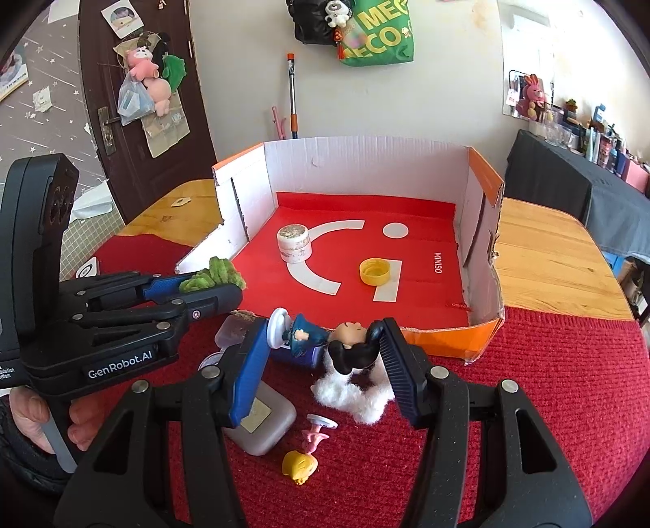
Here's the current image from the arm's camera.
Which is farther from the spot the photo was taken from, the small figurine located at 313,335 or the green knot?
the green knot
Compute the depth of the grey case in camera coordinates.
roughly 132 mm
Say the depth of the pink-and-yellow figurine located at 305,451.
roughly 122 mm
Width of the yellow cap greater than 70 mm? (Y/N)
N
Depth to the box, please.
roughly 302 mm
